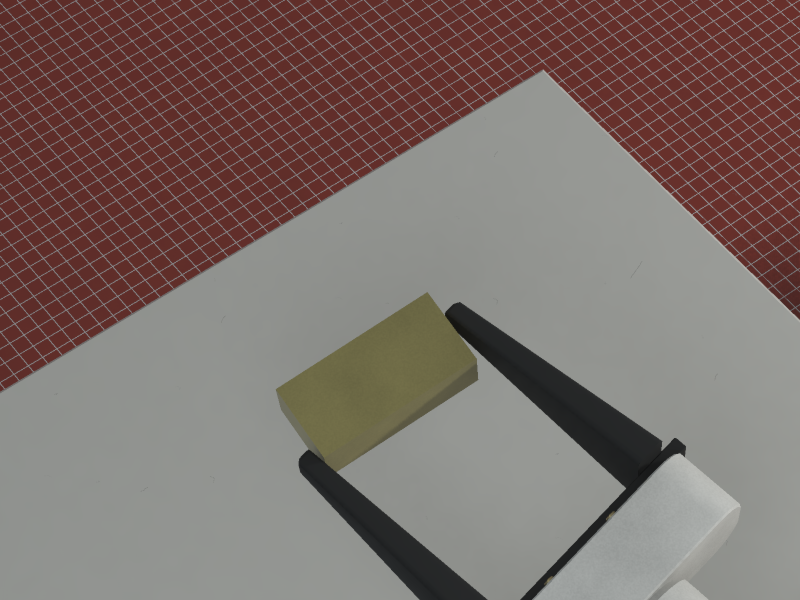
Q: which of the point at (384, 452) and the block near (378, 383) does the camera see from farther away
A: point at (384, 452)
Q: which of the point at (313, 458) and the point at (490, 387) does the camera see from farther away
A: point at (490, 387)
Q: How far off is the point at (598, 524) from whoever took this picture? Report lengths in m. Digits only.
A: 1.053
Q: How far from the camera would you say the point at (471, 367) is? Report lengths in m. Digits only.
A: 1.080
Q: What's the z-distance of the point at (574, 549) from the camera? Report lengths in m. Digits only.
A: 1.049
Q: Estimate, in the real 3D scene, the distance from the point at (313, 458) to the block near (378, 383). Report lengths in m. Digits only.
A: 0.038
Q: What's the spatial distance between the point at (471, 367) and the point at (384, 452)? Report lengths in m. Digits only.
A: 0.169
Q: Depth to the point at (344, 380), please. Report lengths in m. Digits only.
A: 1.075
